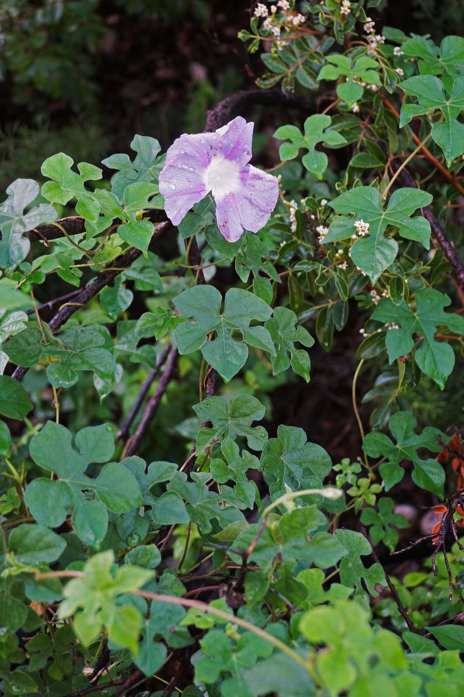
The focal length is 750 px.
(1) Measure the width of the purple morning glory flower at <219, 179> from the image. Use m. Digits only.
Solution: 0.086
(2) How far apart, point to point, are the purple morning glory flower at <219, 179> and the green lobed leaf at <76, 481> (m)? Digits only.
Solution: 0.238
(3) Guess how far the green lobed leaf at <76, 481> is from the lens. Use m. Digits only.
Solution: 0.469
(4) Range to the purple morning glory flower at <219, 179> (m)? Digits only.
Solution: 0.549
